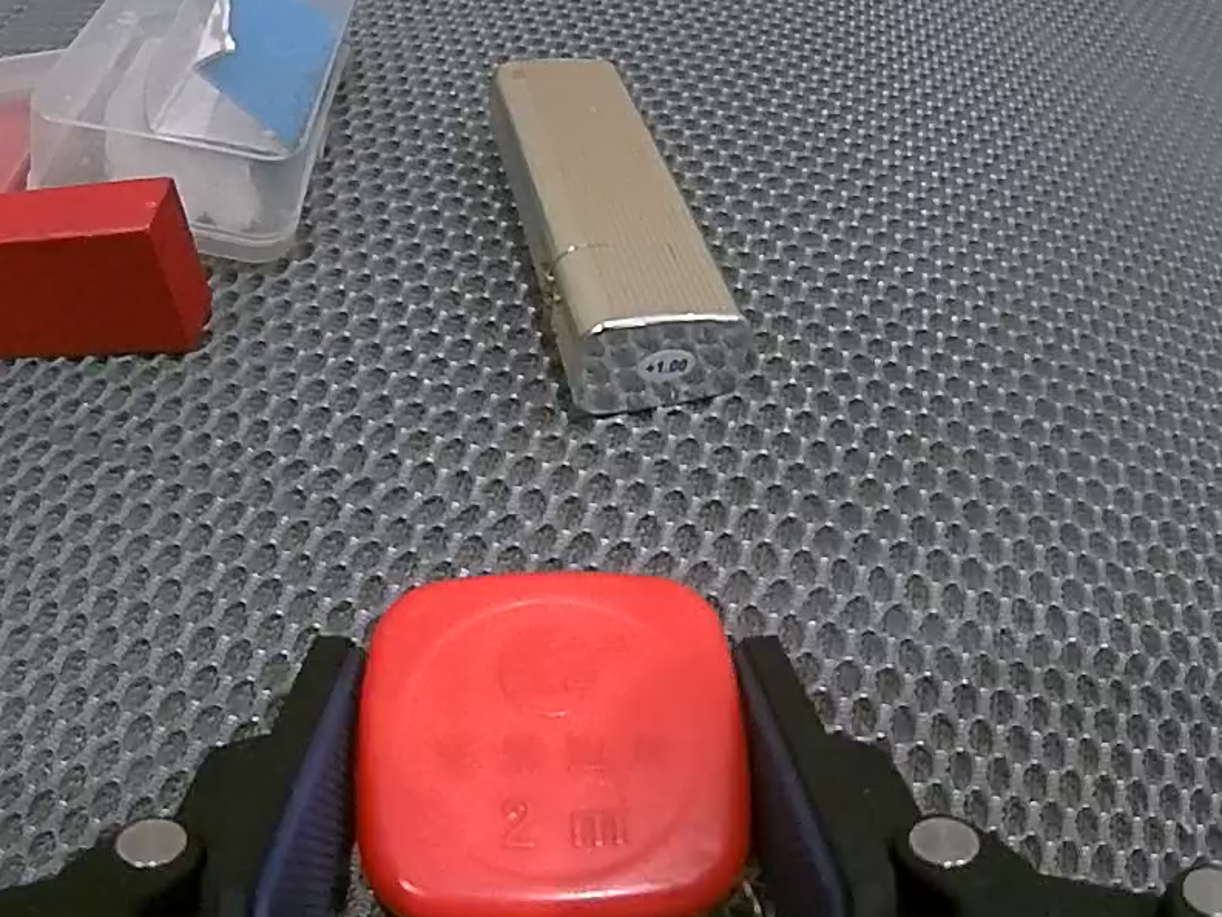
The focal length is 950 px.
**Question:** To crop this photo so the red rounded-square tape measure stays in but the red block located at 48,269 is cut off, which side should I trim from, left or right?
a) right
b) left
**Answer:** b)

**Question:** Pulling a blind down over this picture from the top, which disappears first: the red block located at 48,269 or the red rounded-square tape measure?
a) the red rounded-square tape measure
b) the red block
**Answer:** b)

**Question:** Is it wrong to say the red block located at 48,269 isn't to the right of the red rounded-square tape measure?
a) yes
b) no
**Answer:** b)

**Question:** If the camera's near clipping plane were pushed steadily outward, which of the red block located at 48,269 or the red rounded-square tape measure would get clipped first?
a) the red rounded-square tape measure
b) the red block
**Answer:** a)

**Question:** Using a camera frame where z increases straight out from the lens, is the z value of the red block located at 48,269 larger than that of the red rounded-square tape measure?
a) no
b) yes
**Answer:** b)

